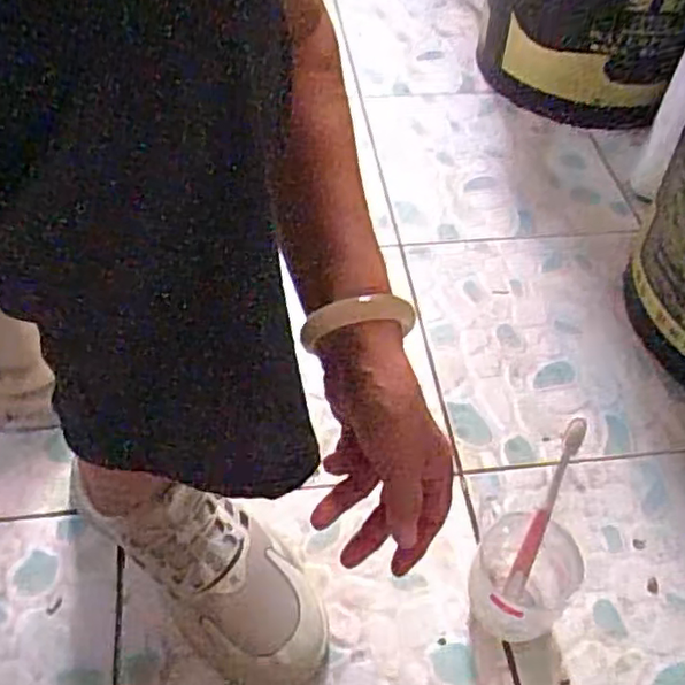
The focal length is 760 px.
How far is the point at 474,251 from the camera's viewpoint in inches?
34.40

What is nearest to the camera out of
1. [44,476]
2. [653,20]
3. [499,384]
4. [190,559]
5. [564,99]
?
[190,559]

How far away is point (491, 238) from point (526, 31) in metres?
0.300

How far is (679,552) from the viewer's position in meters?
0.644

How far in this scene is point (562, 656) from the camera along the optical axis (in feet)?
1.941

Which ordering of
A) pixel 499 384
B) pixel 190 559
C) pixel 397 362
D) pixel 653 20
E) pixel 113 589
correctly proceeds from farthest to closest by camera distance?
pixel 653 20 > pixel 499 384 > pixel 113 589 > pixel 190 559 > pixel 397 362

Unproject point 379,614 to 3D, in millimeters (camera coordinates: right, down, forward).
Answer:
(30, 216, 603)

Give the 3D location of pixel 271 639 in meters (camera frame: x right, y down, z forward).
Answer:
(-0.051, 0.216, 0.552)

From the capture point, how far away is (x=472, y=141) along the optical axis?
3.309 feet

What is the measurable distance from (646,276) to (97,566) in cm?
58.1

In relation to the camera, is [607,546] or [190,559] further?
[607,546]

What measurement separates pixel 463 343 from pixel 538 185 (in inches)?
11.77

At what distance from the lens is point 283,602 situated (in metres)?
0.566

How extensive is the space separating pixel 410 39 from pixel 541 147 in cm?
29.7

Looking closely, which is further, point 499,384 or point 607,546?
point 499,384

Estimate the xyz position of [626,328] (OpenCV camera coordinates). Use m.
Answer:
(0.294, -0.015, 0.788)

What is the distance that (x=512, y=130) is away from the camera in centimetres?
102.8

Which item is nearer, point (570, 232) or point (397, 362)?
point (397, 362)

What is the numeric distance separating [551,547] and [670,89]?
590 mm

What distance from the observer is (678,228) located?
687 millimetres

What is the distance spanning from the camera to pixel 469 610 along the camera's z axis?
0.607 metres

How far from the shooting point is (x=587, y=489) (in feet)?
2.256

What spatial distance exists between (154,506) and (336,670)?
19.0 centimetres
